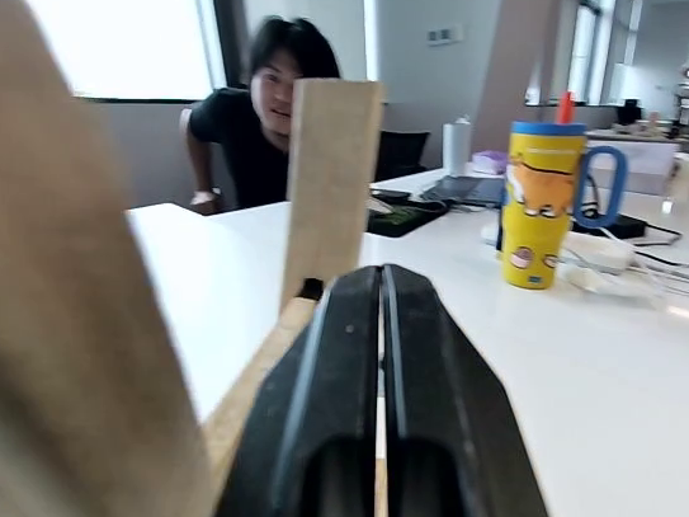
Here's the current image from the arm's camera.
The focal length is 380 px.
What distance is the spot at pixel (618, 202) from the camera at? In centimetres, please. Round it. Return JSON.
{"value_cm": 44}
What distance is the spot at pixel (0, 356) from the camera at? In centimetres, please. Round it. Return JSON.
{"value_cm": 8}
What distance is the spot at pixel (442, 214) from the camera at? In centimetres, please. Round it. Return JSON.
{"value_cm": 86}
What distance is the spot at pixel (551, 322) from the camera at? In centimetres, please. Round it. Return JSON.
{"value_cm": 42}
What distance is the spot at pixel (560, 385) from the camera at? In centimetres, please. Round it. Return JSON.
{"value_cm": 32}
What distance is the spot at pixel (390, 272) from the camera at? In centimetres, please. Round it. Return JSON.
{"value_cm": 9}
